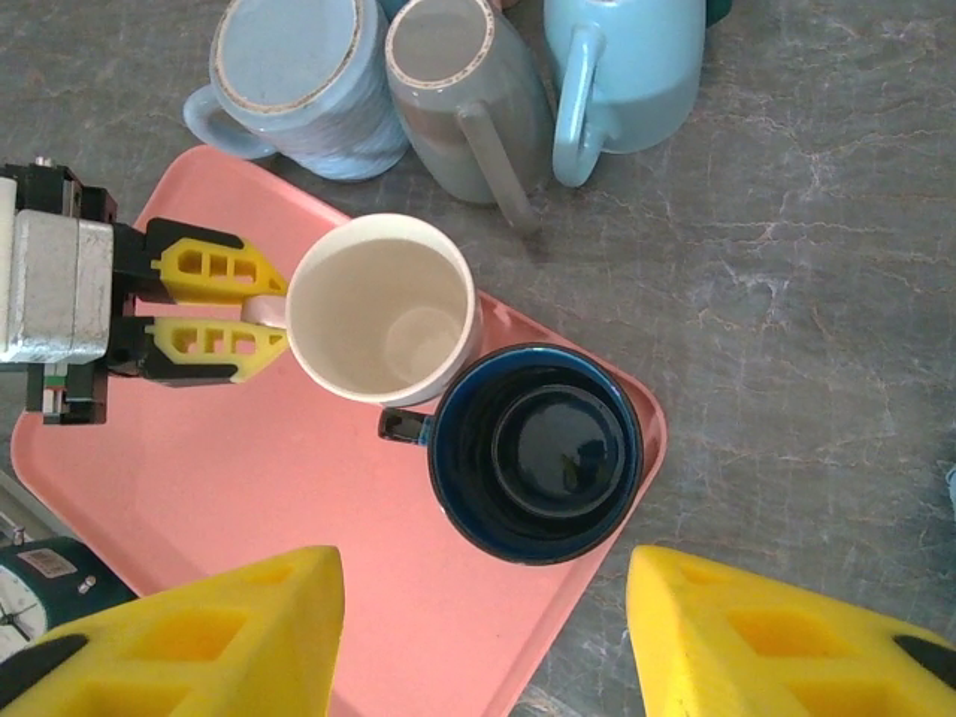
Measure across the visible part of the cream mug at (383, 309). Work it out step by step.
Actual span ≈ 8.3 cm
Edge pixels: (383, 214), (383, 407)
Span in the image = 407 − 214 = 193 px
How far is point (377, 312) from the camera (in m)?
0.31
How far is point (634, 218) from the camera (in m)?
0.33
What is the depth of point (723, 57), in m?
0.33
